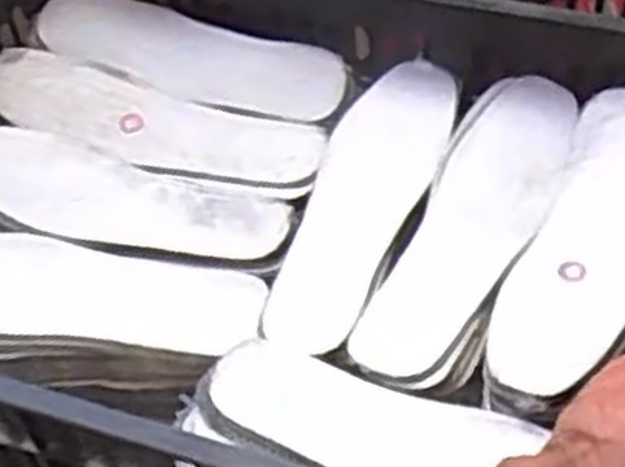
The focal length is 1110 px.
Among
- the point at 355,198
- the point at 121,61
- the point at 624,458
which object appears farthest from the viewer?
the point at 121,61

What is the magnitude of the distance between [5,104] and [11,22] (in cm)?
6.5

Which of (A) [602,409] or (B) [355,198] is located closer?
(A) [602,409]

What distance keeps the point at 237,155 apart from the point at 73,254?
0.403 feet

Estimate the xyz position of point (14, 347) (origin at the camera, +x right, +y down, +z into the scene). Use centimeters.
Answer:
(-17.3, 6.6, 64.1)

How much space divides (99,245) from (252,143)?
12.1cm

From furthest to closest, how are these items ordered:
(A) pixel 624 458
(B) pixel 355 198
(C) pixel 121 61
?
1. (C) pixel 121 61
2. (B) pixel 355 198
3. (A) pixel 624 458

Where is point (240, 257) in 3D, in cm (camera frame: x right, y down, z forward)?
(-4.3, 1.4, 66.5)

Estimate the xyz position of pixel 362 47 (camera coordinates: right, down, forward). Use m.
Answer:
(0.033, -0.124, 0.739)

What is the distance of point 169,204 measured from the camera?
0.690m

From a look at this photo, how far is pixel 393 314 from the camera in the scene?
621mm

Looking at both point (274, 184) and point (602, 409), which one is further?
point (274, 184)

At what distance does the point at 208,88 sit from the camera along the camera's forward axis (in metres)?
0.748

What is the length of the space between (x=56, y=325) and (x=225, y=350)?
4.00 inches

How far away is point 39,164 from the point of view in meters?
0.711

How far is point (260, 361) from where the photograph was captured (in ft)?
1.989

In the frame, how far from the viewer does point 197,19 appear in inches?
30.27

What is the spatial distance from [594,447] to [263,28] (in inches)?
16.50

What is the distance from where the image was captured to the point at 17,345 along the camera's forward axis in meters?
0.641

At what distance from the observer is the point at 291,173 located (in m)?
0.700

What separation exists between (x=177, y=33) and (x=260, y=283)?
0.221m

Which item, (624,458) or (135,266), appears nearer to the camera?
(624,458)

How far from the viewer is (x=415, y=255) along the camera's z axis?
2.129 ft
